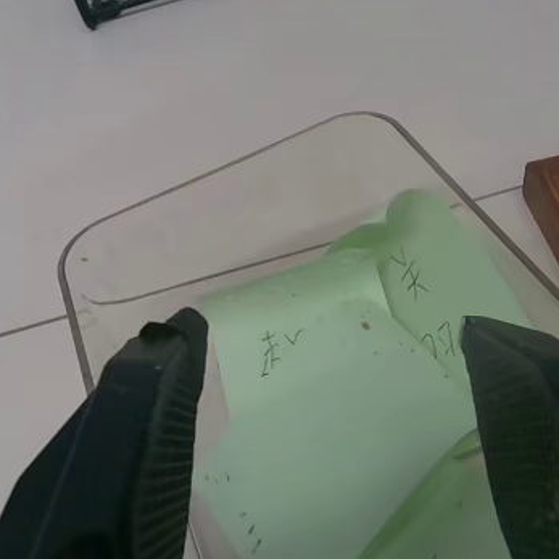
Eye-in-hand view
Q1. Looking at the picture, what's the actual width of the pale green note at (x=308, y=472) (centimeters)?
A1. approximately 4.8 cm

Q2. How long does the pale green note at (x=308, y=472) measure from end to end (centimeters)?
A2. approximately 7.5 cm

